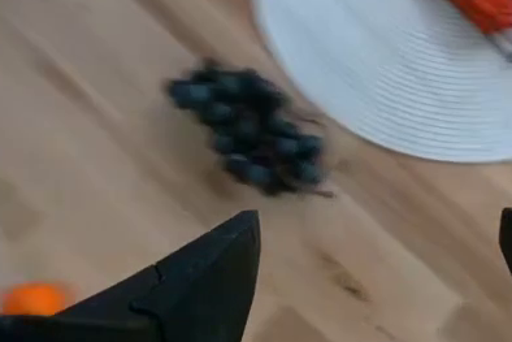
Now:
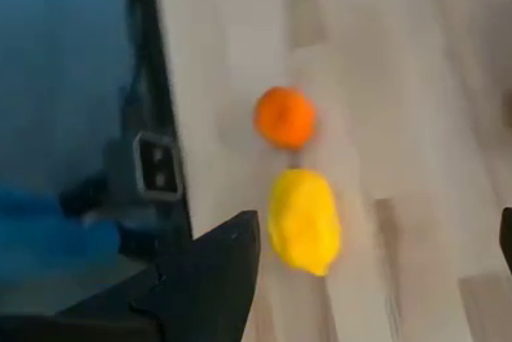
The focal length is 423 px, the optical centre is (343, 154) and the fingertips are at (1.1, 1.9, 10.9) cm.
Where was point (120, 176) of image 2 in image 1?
out of view
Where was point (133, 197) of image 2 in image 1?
out of view
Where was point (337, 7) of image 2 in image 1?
[31, 183]
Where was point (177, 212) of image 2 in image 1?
out of view
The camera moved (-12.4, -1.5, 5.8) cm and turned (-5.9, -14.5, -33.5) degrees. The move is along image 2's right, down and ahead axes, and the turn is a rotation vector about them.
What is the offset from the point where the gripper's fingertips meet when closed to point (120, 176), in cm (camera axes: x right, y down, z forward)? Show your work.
Same point in image 1: out of view, so can't triangulate
Depth ≈ 27.5 cm
Right of the camera ≈ -14.7 cm
Down from the camera ≈ 1.4 cm
Offset = (right, down, depth) − fingertips = (-14.7, 1.4, 27.5) − (1.1, 1.9, 10.9) = (-15.8, -0.5, 16.6) cm
Between the fingers? no
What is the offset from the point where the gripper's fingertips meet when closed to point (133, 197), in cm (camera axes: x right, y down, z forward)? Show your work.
Same point in image 1: out of view, so can't triangulate
Depth ≈ 26.4 cm
Right of the camera ≈ -13.3 cm
Down from the camera ≈ 2.7 cm
Offset = (right, down, depth) − fingertips = (-13.3, 2.7, 26.4) − (1.1, 1.9, 10.9) = (-14.4, 0.8, 15.5) cm
Between the fingers? no
